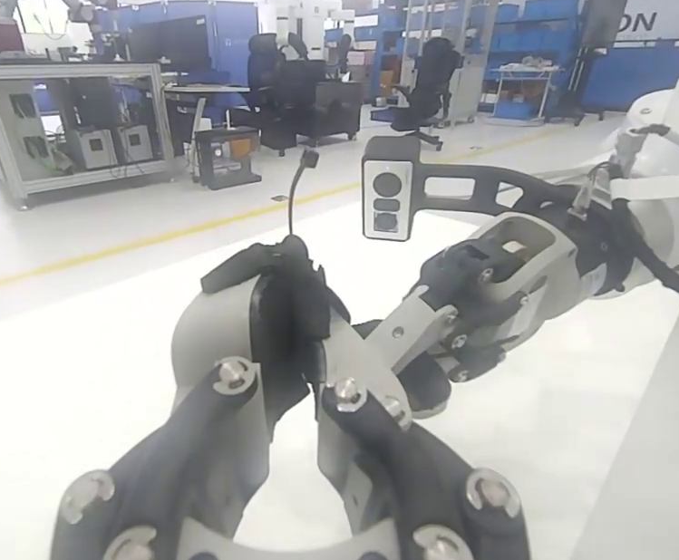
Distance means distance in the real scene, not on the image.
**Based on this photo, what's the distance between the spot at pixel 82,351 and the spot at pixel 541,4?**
6.911m

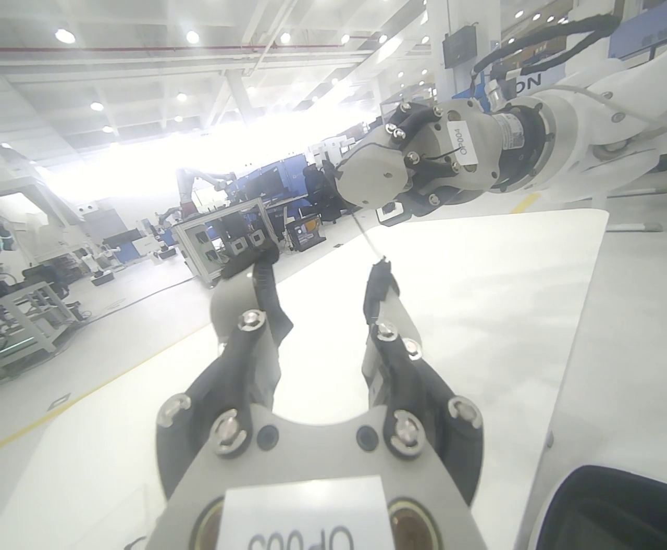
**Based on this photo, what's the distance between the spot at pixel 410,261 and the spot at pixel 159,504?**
0.541m

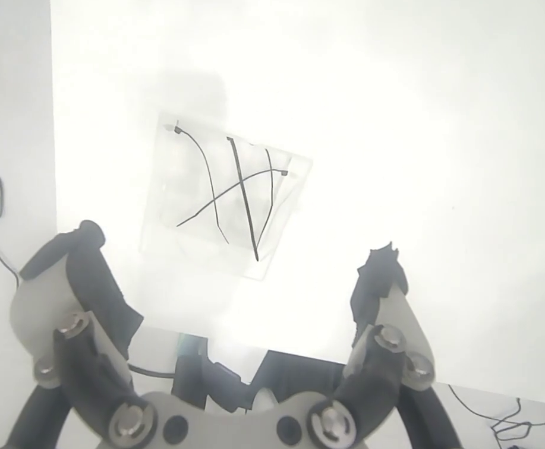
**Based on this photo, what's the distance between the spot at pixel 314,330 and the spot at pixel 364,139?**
0.189m

